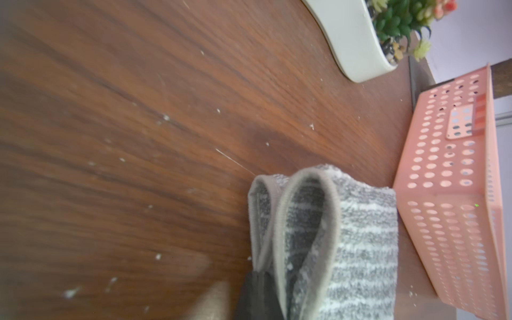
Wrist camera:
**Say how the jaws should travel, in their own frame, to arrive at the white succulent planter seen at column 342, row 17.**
Right by 75 mm, up by 131 mm and forward by 134 mm.

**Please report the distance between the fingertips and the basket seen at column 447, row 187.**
~235 mm.

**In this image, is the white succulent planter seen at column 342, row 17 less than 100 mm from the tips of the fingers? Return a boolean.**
False

